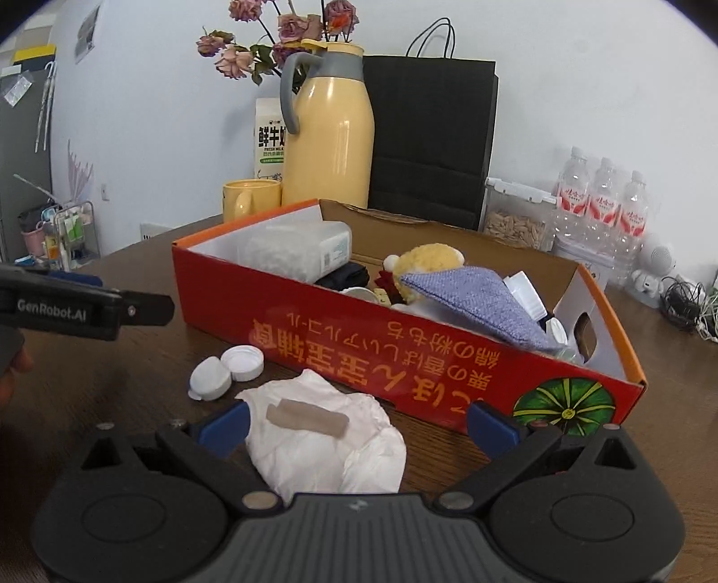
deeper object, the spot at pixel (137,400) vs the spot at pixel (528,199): The spot at pixel (528,199)
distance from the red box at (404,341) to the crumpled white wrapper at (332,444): 0.06 m
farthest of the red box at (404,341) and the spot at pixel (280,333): The spot at pixel (280,333)
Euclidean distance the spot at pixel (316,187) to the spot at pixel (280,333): 0.32 m
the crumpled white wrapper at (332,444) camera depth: 0.16 m
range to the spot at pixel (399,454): 0.15 m
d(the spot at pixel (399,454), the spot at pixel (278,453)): 0.06 m
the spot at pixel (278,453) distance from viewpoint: 0.15 m
